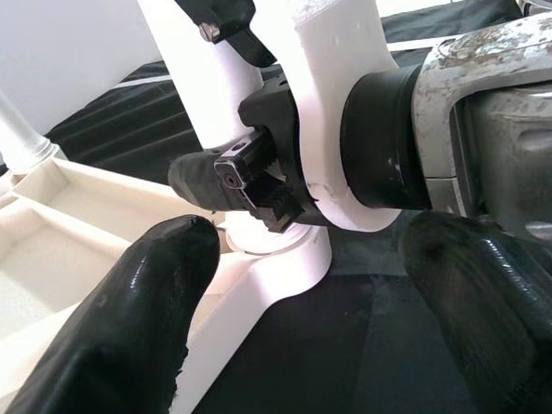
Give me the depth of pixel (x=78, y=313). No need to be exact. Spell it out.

Six centimetres

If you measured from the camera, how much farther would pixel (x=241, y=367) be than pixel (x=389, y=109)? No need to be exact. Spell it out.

Nine centimetres

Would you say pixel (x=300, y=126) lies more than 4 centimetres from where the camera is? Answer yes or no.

Yes

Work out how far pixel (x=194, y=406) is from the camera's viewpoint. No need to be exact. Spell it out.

Seventeen centimetres

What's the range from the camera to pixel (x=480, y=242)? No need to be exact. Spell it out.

Seven centimetres

